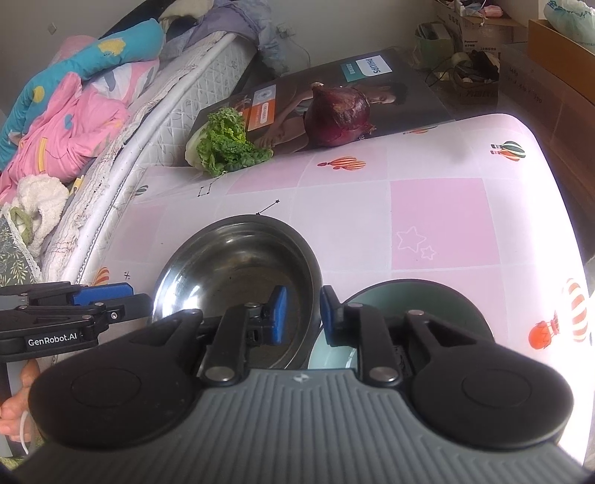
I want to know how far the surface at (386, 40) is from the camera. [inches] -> roughly 47.6 inches
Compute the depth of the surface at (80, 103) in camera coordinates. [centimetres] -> roughly 57.7 centimetres
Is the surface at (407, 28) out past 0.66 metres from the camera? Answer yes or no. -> yes
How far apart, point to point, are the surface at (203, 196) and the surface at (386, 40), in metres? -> roughly 1.418 metres
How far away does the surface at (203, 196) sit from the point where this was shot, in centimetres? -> roughly 36.5 centimetres
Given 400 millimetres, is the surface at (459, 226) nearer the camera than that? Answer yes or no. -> yes
